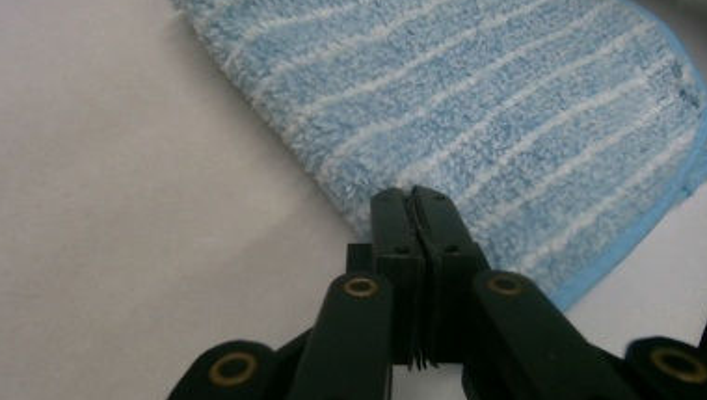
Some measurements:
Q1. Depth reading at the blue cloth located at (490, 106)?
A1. ~12.5 cm

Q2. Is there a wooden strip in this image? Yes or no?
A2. no

